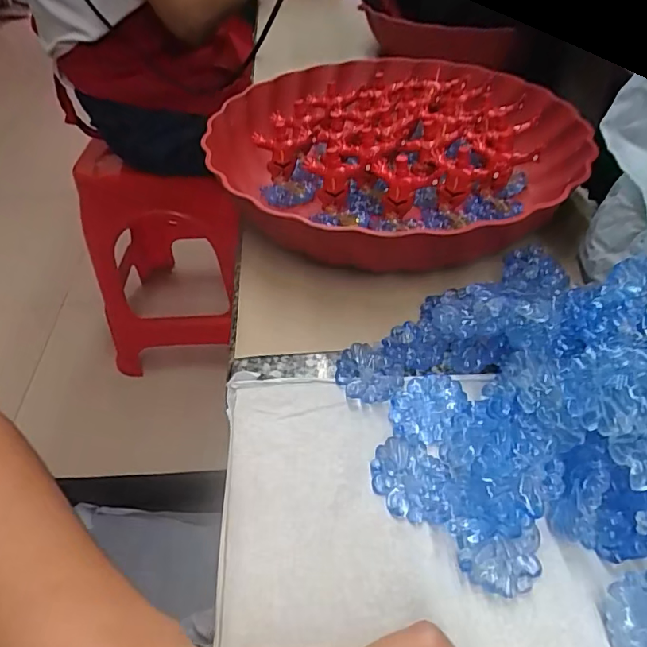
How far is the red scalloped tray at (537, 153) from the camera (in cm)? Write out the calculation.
Edge pixels: (201, 145), (597, 145)
True span ≈ 27.8 cm
Span in the image = 597 - 201 = 396 px
Focal length ≈ 500 px
Depth = focal length * true span / span in the image = 500 * 27.8 / 396 = 35.1 cm
